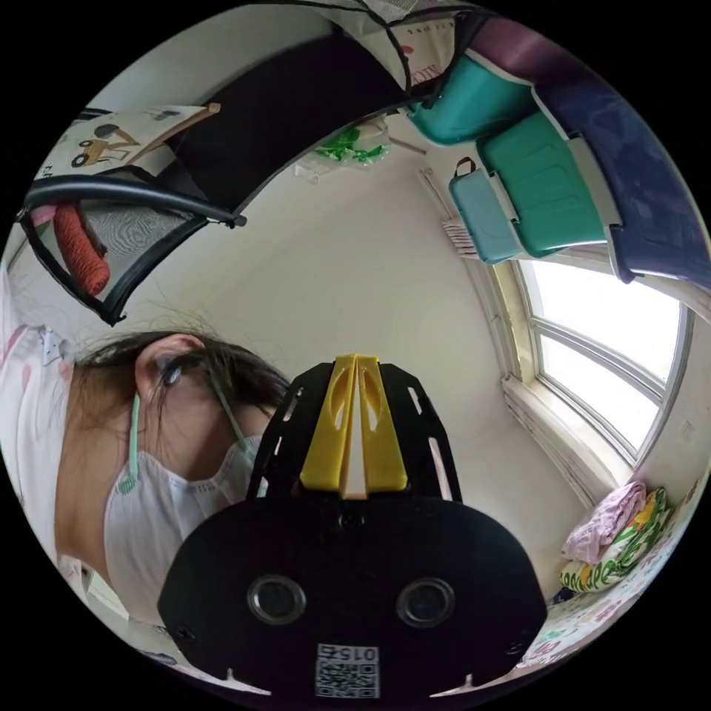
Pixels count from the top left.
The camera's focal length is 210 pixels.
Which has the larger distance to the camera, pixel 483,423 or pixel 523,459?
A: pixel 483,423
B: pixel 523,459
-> A
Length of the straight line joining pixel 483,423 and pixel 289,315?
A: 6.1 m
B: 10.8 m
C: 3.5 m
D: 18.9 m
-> C
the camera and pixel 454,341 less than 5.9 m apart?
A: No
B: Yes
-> B
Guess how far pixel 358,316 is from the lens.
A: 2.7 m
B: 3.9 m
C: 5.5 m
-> A
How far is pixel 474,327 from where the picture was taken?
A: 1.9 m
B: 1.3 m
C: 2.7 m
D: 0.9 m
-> C
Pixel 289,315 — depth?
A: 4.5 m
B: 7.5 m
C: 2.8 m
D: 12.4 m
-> C
